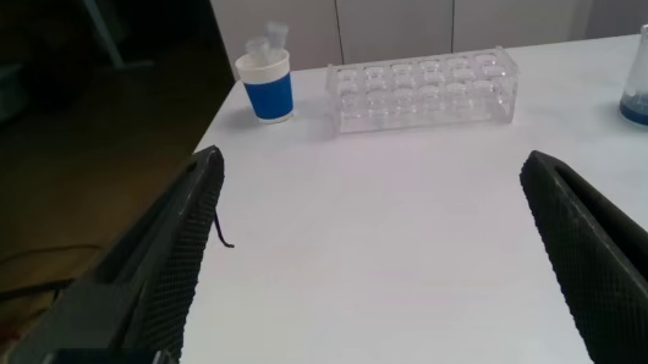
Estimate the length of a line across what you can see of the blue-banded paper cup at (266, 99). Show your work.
Physical span ~ 8.4 cm
Edge pixels: (263, 66), (269, 122)
Apparent span = sqrt((269 - 263)**2 + (122 - 66)**2) = 56 px
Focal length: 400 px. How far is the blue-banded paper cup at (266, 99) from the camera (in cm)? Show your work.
Distance = focal length * physical span / apparent span = 400 * 8.4 / 56 = 60.0 cm
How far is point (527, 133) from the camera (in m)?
0.484
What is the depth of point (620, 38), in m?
0.655
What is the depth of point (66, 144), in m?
2.334
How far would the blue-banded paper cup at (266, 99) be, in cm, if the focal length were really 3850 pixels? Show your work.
Distance = focal length * physical span / apparent span = 3850 * 8.4 / 56 = 577.5 cm
